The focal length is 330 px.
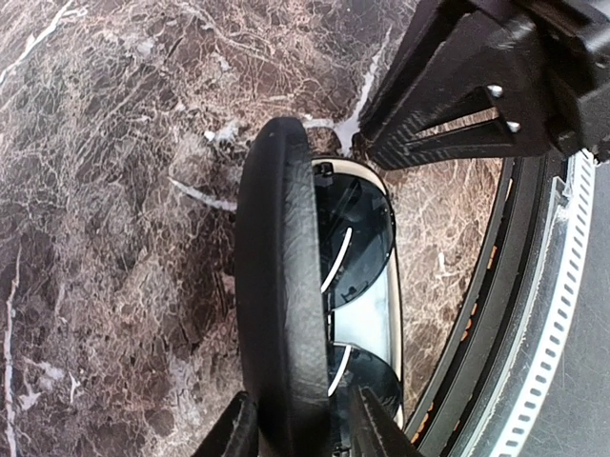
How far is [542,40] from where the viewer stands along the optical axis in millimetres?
72

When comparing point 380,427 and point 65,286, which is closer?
point 380,427

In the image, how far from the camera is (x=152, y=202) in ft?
0.504

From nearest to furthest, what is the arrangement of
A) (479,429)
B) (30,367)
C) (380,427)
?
(380,427) → (30,367) → (479,429)

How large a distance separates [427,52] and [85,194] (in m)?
0.175

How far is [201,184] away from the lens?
0.524ft

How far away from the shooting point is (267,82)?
0.174m

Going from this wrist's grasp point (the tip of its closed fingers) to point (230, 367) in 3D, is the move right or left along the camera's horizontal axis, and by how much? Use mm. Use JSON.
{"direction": "left", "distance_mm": 35}

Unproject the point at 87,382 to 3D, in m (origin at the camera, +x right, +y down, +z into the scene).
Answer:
(-0.109, 0.080, 0.134)

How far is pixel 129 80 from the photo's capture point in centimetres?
15.8

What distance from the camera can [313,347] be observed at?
79mm

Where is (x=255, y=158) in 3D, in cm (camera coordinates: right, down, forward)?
(-1.3, -2.3, 10.2)

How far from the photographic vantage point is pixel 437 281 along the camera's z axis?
0.179 metres

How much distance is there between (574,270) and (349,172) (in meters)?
0.222

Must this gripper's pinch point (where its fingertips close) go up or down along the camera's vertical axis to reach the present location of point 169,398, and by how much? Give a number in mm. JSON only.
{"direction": "down", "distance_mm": 31}

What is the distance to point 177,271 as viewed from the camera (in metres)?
0.152

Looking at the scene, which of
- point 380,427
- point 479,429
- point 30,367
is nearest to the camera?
point 380,427

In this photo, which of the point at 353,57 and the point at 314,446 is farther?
the point at 353,57

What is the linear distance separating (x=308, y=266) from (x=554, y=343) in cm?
24.0

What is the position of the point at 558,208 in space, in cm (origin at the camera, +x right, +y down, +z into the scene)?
(21.2, -1.8, 20.6)

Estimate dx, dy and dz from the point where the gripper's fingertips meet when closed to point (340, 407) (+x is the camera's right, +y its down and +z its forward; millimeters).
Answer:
(17, 23, 35)

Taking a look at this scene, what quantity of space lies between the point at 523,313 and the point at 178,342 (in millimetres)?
222

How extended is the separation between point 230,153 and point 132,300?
9.0 centimetres

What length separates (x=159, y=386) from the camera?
0.142 m

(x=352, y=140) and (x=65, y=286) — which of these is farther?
(x=352, y=140)

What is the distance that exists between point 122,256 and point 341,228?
0.107 meters

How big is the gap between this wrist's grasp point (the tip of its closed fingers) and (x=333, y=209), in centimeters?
7.9
